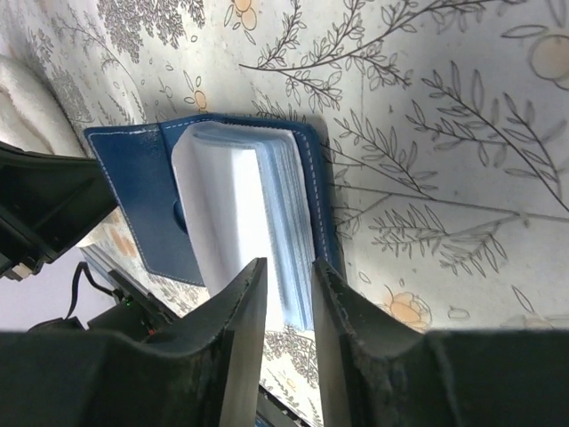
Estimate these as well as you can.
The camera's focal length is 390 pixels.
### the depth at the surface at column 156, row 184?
21.5 cm

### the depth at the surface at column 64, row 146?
38.5 cm

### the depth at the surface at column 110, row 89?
27.2 cm

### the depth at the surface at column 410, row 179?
12.2 cm

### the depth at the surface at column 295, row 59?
13.6 cm

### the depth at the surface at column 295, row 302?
17.6 cm

